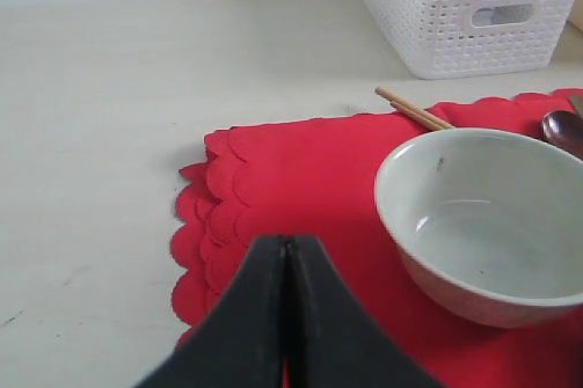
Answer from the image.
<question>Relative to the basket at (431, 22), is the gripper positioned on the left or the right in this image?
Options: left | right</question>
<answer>left</answer>
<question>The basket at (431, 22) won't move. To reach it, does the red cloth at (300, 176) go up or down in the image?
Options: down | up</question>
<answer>up</answer>
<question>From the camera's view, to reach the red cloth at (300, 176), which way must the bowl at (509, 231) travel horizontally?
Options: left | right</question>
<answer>left</answer>
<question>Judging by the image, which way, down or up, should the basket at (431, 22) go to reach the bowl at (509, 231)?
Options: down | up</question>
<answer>down</answer>
